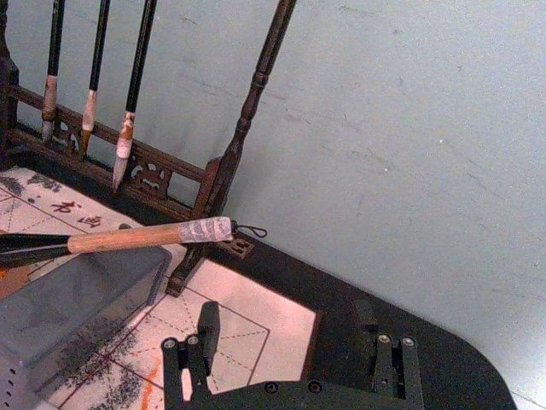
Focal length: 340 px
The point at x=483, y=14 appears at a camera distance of 30.8 cm.
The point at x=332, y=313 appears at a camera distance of 37.4 cm.
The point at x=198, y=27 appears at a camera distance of 38.1 cm.
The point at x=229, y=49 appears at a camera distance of 38.1 cm.
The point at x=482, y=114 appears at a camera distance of 33.7 cm.
